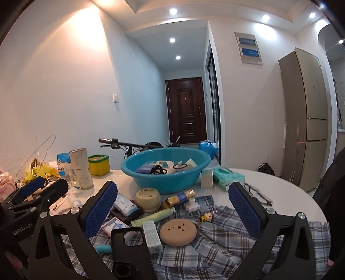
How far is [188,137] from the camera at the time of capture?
4.323 m

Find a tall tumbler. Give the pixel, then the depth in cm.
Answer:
[81,169], 43.4 cm

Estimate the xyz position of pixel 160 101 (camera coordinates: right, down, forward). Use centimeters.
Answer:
(-30.3, -113.9, 337.5)

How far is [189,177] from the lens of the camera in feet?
1.329

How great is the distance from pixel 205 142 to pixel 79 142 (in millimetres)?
2558

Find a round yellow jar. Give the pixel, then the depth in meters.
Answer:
(148, 199), 0.326 meters

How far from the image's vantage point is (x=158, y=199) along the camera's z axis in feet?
1.132

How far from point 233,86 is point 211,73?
1.502 meters

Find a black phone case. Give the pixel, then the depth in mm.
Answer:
[129,247], 205 mm

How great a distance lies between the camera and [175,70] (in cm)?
378.6

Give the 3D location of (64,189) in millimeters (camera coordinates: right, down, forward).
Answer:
(-129, 55, 114)

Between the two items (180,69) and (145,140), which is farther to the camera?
(180,69)

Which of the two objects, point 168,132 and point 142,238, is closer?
point 142,238

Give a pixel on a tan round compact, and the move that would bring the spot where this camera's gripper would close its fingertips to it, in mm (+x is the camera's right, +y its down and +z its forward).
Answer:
(177,232), offset (12, 154, 111)

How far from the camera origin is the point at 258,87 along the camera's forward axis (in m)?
1.300

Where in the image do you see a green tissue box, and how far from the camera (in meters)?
[228, 177], 0.410 meters

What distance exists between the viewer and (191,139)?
4.318 meters

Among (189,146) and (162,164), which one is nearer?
(162,164)

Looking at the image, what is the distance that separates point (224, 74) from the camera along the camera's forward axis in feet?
4.459

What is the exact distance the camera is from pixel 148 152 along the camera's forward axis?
644 millimetres

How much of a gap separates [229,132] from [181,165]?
1.241m

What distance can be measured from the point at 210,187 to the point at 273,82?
1742 millimetres

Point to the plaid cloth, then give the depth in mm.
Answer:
[215, 241], 209 mm
